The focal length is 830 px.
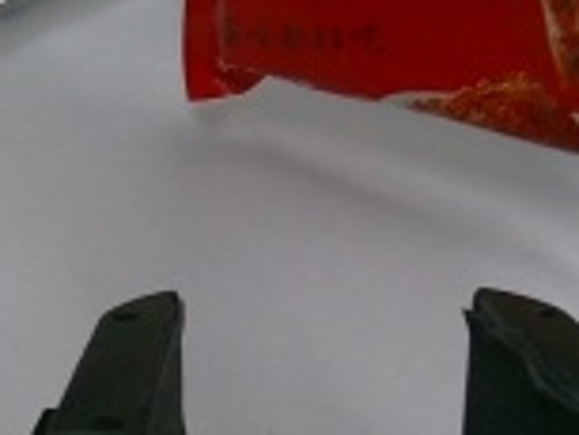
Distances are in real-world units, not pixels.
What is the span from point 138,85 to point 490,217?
137 mm

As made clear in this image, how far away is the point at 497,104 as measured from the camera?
0.831 ft

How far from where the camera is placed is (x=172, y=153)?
28.7 centimetres

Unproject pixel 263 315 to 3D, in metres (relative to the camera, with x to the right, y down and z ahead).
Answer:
(-0.008, 0.029, 0.242)

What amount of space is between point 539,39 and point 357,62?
0.05 metres

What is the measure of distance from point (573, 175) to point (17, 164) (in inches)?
7.70

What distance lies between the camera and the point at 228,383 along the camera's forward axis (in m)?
0.22

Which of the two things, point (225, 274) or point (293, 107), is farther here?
point (293, 107)

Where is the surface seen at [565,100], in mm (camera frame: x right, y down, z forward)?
(80, -34, 248)

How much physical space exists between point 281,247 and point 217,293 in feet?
0.09

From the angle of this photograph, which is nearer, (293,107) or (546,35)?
(546,35)

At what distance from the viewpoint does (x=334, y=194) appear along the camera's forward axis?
0.28m

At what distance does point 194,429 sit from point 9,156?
12.1cm

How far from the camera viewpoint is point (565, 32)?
236mm

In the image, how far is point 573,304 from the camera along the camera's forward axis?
0.26 meters

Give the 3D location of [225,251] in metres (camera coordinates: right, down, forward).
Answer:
(-0.020, 0.011, 0.258)

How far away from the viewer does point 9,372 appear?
0.22m

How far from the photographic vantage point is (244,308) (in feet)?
0.80

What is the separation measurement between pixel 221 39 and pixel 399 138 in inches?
3.09

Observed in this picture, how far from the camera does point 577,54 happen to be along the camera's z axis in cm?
23.9
